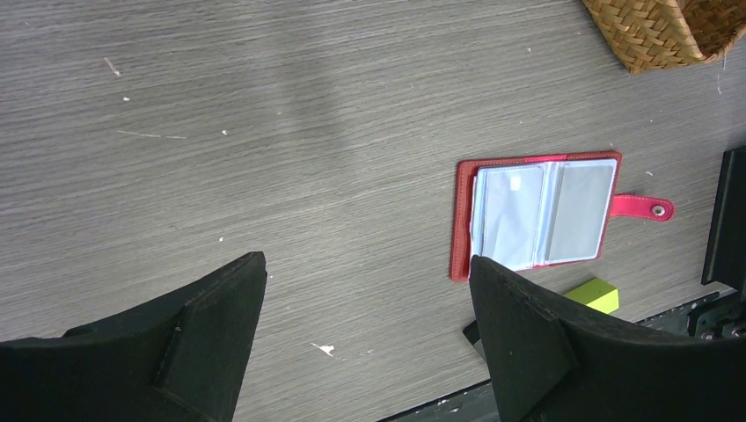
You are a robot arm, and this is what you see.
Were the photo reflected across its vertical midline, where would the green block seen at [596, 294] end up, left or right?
Left
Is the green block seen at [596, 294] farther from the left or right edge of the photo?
Left
